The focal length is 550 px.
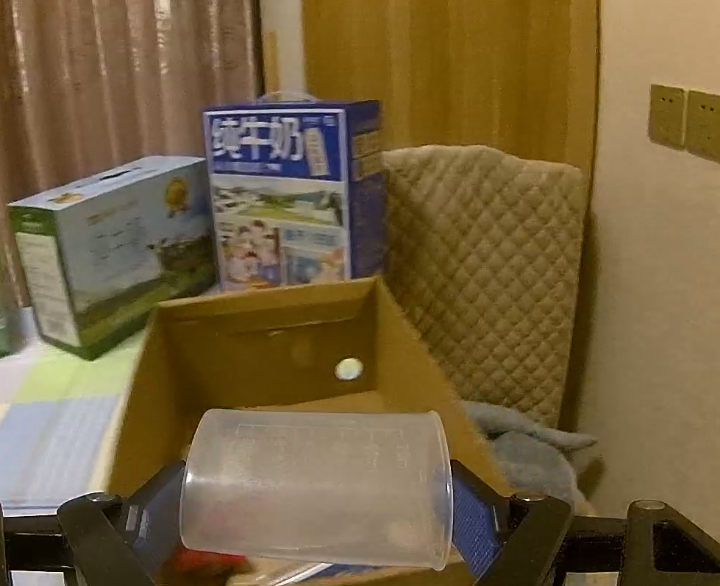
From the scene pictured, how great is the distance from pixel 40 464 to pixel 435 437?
47.3 centimetres

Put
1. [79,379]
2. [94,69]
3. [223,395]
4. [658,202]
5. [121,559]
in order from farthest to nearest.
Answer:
[94,69], [658,202], [79,379], [223,395], [121,559]

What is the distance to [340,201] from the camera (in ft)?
2.124

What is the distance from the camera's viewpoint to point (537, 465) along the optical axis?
2.504 ft

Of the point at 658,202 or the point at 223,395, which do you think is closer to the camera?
the point at 223,395

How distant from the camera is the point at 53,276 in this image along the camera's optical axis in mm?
591

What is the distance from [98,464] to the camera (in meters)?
0.457

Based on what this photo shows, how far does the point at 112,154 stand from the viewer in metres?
1.418

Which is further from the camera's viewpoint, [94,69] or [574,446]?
[94,69]

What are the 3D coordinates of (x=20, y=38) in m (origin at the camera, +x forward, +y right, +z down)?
(1.213, -0.929, -0.743)

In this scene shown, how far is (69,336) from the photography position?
621mm

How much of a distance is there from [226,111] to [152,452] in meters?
0.464

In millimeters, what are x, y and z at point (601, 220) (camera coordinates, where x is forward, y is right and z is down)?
(891, 422, -131)

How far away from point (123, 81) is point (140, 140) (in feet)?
0.606

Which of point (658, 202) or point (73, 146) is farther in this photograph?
point (73, 146)

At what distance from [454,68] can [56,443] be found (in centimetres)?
72.4

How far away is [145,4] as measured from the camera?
50.68 inches

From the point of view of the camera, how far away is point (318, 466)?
122mm

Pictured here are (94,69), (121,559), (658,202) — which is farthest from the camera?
(94,69)

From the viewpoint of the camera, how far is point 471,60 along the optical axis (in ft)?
2.537

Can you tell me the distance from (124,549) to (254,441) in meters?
0.058

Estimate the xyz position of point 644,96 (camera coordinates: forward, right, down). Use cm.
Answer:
(73.0, 44.0, -30.7)

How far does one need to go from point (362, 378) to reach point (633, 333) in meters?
0.534
